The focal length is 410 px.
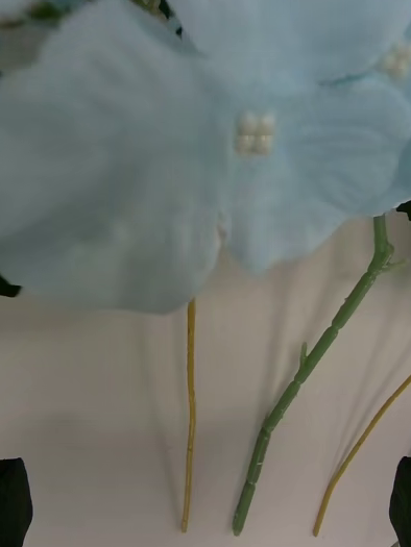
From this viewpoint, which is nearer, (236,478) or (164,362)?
(164,362)

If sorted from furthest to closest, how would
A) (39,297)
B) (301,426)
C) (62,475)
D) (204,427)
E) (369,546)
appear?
(369,546) → (301,426) → (204,427) → (62,475) → (39,297)

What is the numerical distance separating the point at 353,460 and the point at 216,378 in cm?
13.3

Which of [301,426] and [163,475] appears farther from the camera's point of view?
[301,426]

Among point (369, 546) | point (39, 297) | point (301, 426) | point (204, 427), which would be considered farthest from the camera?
point (369, 546)

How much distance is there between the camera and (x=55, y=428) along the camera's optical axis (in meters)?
0.158

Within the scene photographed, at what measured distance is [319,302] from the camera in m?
0.202

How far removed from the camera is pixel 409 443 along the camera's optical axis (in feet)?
0.928

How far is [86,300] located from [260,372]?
0.095 metres

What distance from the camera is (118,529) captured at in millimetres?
186

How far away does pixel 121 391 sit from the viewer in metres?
0.166

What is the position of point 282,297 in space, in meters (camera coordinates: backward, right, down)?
(-0.190, 0.036, 0.011)

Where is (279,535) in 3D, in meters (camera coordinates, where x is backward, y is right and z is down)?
(-0.244, 0.044, 0.157)

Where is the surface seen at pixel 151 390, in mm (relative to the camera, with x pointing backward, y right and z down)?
(-172, -22, 49)

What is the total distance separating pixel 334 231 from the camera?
17.5 centimetres

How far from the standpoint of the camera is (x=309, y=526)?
25.6 cm

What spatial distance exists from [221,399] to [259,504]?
8.2 cm

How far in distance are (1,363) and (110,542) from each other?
106 millimetres

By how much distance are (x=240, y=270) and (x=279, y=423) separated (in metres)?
0.093

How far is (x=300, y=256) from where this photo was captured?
17.9 cm

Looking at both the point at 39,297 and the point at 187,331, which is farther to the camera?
the point at 187,331

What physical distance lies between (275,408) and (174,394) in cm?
6.0

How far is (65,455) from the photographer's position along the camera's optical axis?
16.3 cm
